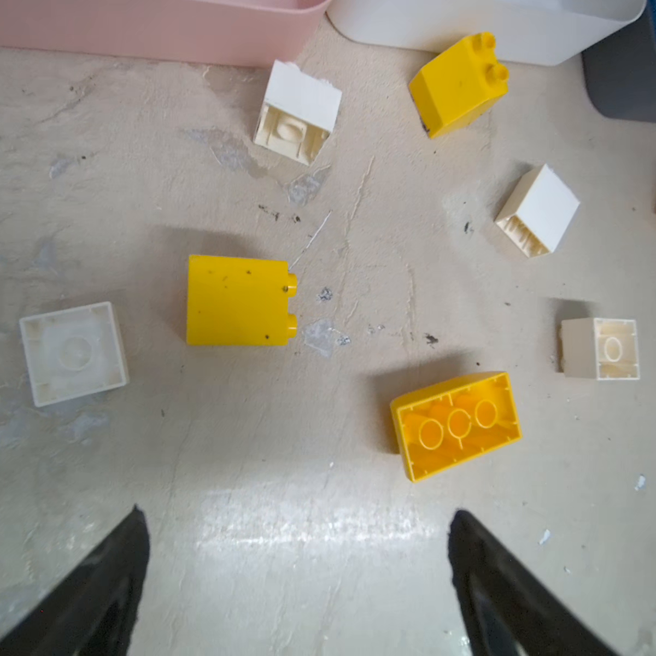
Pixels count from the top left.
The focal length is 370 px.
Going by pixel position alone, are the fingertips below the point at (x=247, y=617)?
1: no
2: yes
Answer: 1
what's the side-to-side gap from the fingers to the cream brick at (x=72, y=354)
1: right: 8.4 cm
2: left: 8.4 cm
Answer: 2
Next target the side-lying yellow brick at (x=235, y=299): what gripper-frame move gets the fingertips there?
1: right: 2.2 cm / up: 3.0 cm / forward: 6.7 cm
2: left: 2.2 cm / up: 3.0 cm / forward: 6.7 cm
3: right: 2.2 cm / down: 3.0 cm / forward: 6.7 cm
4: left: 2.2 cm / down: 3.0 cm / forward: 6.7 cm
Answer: 2
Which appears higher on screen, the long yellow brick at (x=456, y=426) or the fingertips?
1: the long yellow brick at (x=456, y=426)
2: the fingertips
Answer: 1
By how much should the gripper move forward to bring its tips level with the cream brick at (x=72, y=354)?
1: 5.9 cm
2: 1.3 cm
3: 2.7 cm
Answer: 1
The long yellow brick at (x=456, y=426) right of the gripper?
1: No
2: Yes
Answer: 2
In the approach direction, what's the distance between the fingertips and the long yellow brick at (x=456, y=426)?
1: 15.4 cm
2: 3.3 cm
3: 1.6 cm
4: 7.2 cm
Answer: 4
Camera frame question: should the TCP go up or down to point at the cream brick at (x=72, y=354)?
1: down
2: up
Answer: 2
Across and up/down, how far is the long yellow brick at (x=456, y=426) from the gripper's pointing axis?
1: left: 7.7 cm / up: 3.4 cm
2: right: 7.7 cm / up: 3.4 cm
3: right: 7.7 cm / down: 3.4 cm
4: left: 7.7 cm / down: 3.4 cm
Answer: 3
